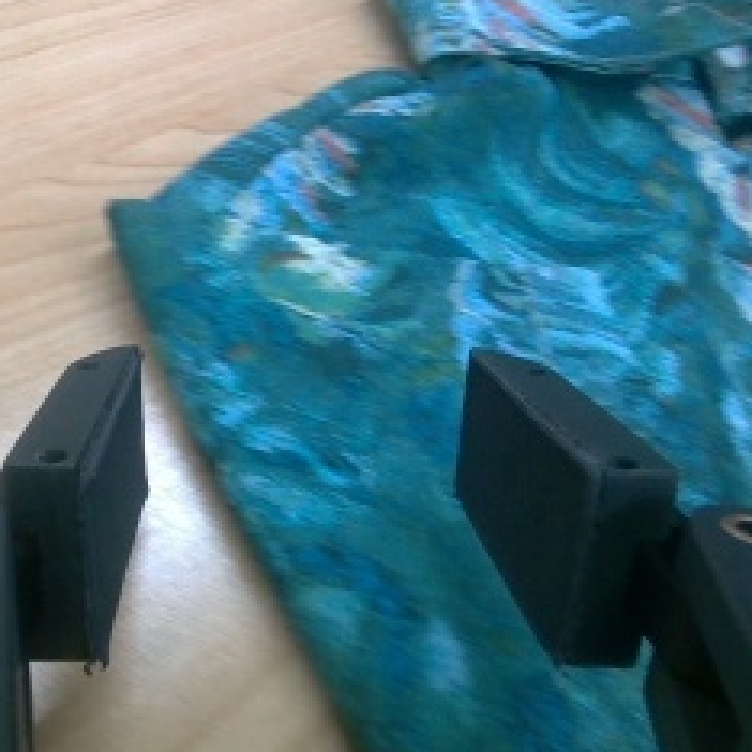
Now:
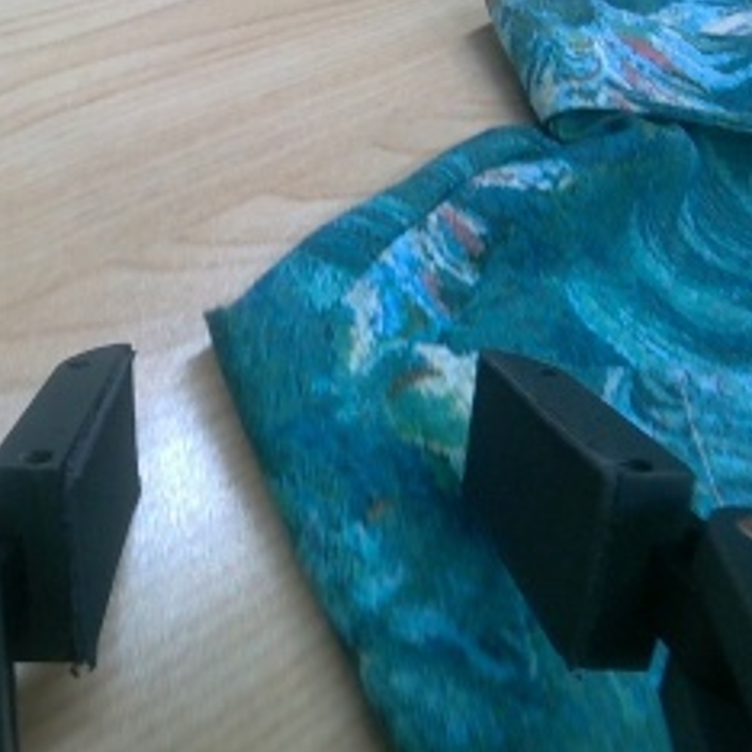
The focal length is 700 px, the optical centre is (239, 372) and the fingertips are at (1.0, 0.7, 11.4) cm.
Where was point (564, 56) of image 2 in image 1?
[435, 10]
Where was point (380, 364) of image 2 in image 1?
[253, 245]
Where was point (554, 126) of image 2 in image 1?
[429, 71]
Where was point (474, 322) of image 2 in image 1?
[348, 227]
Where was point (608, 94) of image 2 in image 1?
[473, 42]
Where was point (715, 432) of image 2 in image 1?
[552, 312]
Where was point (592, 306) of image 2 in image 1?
[458, 219]
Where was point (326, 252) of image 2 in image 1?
[216, 168]
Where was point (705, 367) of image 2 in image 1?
[550, 265]
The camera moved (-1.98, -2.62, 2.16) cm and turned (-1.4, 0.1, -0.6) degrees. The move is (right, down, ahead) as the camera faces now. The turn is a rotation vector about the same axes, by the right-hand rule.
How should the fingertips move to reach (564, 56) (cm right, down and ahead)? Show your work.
Same point in image 1: (435, 10)
Lens distortion: small
Corrected for the turn = (435, 10) rotated by (1.4, -0.1, 0.6) degrees = (440, -10)
Disparity in x = 440 − 564 = -124 px
Pixels from centre = 440 − 239 = 201 px
Depth = (focal length × move right − pixels from centre × move ahead) ÷ disparity = (700 × (-1.98) − 201 × 2.16) ÷ (-124) = (-1386 − 434.16) ÷ (-124) = -1820.16 ÷ (-124) = 14.7 cm
Right of the camera = (x − centre x) × depth ÷ focal length = (564 − 239) × 14.7 ÷ 700 = 6.8 cm
Down from the camera = (y − centre y) × depth ÷ focal length = (56 − 372) × 14.7 ÷ 700 = -6.6 cm
From the fingertips = (right, down, depth) − fingertips = (6.8, -6.6, 14.7) − (1.0, 0.7, 11.4) = (5.8, -7.3, 3.3) cm
Is that point where the fingertips would close? no
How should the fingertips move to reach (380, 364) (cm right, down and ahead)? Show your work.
Same point in image 1: (253, 245)
Lens distortion: small
Corrected for the turn = (253, 245) rotated by (1.4, -0.1, 0.6) degrees = (253, 227)
Disparity in y = 227 − 364 = -137 px
Pixels from centre = 227 − 372 = -145 px
Depth = (focal length × move down − pixels from centre × move ahead) ÷ disparity = (700 × (-2.62) − (-145) × 2.16) ÷ (-137) = (-1834 − (-313.2)) ÷ (-137) = -1520.8 ÷ (-137) = 11.1 cm
Right of the camera = (x − centre x) × depth ÷ focal length = (380 − 239) × 11.1 ÷ 700 = 2.2 cm
Down from the camera = (y − centre y) × depth ÷ focal length = (364 − 372) × 11.1 ÷ 700 = -0.1 cm
From the fingertips = (right, down, depth) − fingertips = (2.2, -0.1, 11.1) − (1.0, 0.7, 11.4) = (1.2, -0.8, -0.3) cm
Is that point where the fingertips would close? yes
